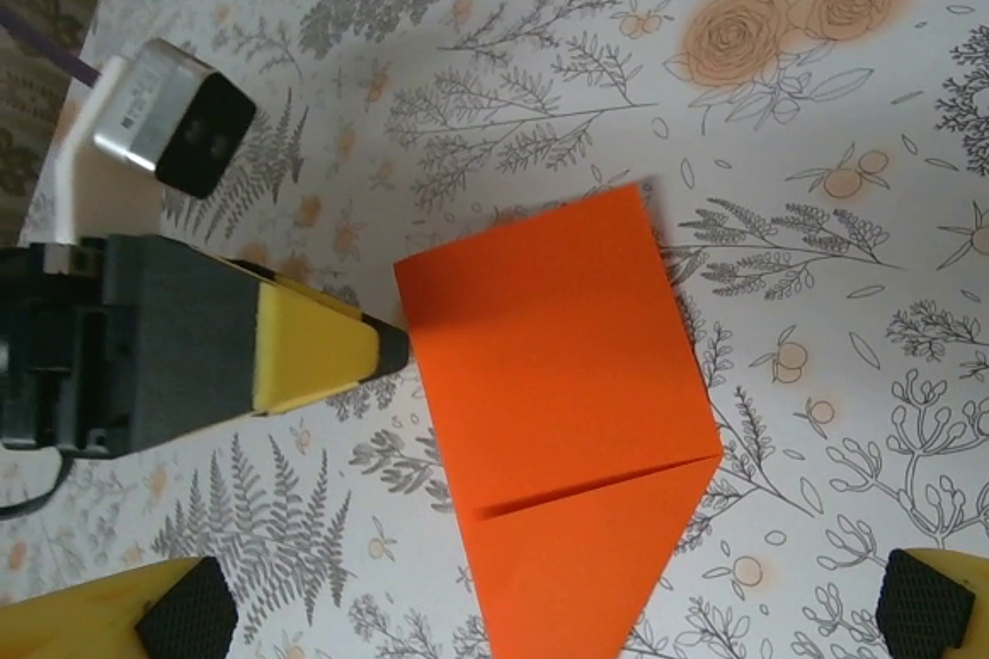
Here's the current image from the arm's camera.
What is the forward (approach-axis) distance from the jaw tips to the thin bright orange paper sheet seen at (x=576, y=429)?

5.3 inches ahead.

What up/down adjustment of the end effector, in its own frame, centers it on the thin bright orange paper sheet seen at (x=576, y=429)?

Go 2.5 inches down.

